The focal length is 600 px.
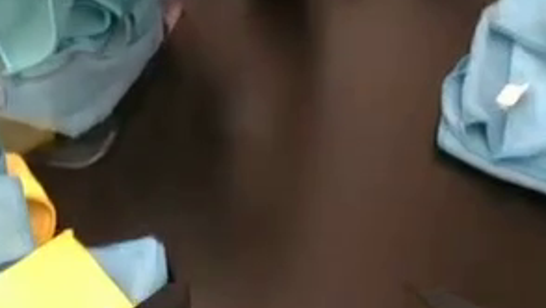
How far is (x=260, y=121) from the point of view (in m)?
0.500

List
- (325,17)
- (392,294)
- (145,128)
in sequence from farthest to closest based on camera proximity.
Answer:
(325,17) > (145,128) > (392,294)

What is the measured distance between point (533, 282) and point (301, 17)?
320 mm

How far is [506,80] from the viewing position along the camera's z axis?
0.463m

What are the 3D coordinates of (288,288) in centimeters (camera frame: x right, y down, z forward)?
(1.0, 9.0, 39.7)

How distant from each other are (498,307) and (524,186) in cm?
10.3

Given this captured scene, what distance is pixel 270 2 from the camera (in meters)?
0.603

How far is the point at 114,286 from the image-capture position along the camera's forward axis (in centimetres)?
37.7

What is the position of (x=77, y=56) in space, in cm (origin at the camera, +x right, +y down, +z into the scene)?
(-14.3, -7.0, 43.9)

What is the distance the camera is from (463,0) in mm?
589

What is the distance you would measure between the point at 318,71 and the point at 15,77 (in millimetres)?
248

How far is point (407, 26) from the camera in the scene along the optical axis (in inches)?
22.35

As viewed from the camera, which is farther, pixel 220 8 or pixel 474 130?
pixel 220 8

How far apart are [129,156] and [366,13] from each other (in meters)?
0.263

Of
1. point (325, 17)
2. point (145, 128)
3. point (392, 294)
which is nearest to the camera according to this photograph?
point (392, 294)

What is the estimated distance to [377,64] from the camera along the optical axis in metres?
0.538

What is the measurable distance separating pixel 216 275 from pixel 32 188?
15.3cm

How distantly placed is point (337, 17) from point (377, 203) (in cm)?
21.6

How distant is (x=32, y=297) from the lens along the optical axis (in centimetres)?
35.9

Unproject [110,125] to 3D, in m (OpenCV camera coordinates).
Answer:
(-0.136, -0.023, 0.501)

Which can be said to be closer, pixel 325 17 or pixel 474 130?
pixel 474 130

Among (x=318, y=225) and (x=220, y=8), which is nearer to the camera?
(x=318, y=225)

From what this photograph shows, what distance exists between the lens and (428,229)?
0.423 meters
